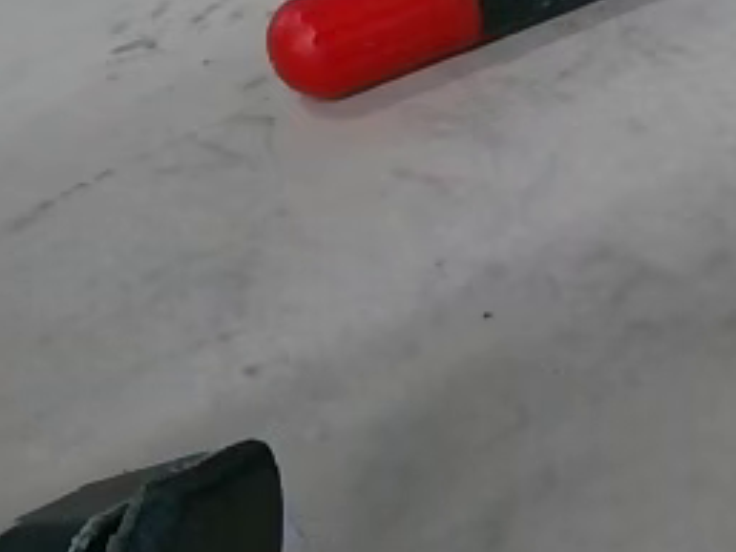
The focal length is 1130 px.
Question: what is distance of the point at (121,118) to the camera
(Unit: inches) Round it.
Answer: approximately 7 in

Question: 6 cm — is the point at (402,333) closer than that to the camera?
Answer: no

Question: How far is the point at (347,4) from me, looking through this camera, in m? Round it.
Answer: approximately 0.18 m

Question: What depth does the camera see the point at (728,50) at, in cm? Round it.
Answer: approximately 17 cm

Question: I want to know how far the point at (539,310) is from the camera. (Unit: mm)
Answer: approximately 133 mm

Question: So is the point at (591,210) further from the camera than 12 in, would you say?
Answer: no

